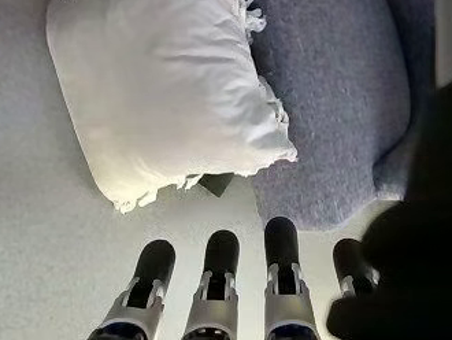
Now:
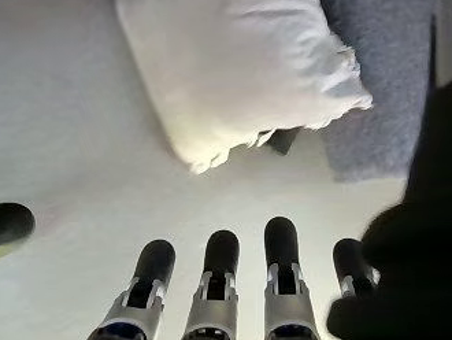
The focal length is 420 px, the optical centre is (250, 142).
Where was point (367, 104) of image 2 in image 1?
[293, 157]
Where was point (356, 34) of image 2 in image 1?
[287, 87]
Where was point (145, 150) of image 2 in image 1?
[64, 187]
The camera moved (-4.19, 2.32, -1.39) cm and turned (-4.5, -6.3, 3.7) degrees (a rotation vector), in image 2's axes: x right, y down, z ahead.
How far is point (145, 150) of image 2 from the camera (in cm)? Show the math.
Same point in image 1: (64, 187)
Lens distortion: small
Without the rotation = (64, 187) rotated by (4.5, 6.3, -3.7) degrees = (120, 163)
Parallax in x = 120 − 145 = -25 px
Pixels from centre = 120 − 250 = -130 px
Depth = (focal length × move right − pixels from centre × move ahead) / parallax = (420 × (-4.19) − (-130) × (-1.39)) / (-25) = (-1759.8 − 180.7) / (-25) = -1940.5 / (-25) = 77.6 cm
